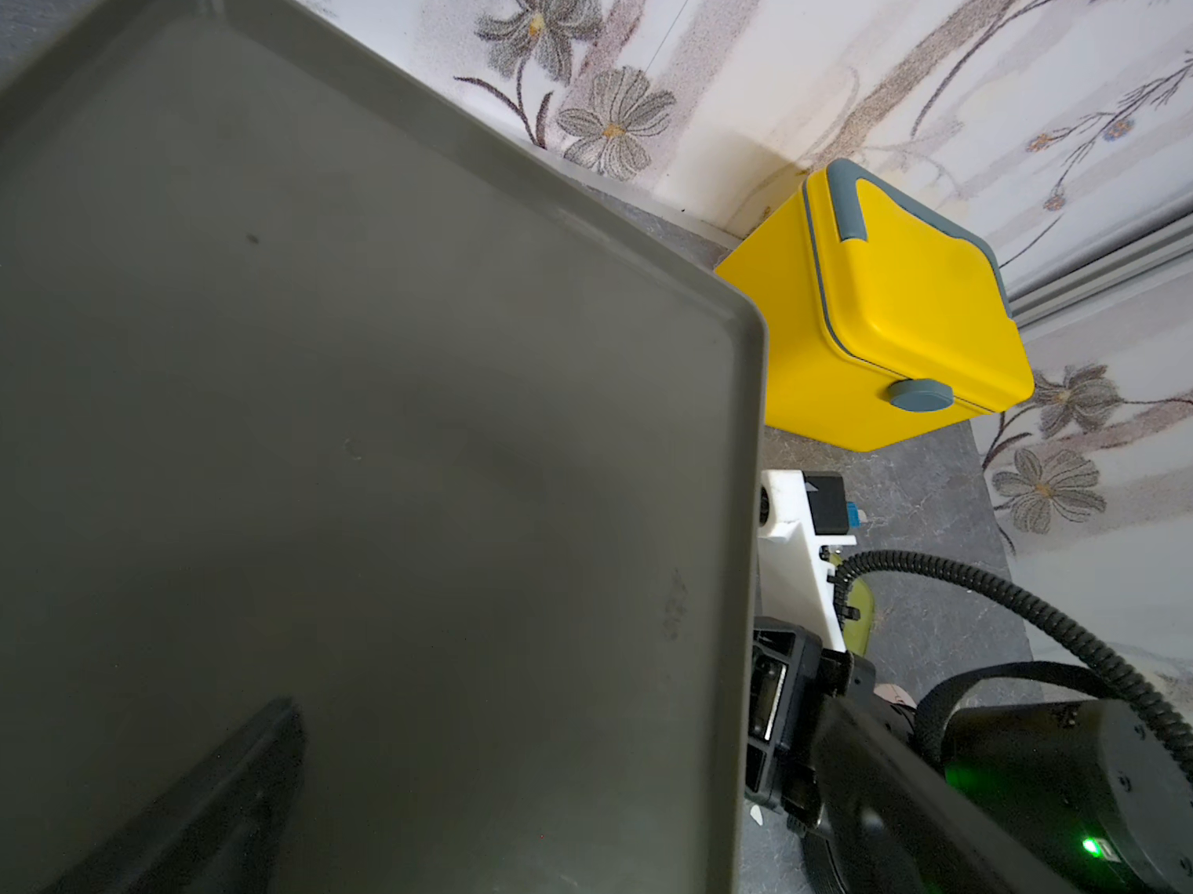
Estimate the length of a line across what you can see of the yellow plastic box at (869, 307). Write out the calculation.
Physical size ≈ 23.8 cm
Edge pixels: (824, 168), (912, 436)
Size in pixels = sqrt((912 - 824)^2 + (436 - 168)^2) = 282 px
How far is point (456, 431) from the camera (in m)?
0.132
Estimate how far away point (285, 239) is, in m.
0.128
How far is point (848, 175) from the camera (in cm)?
39.8
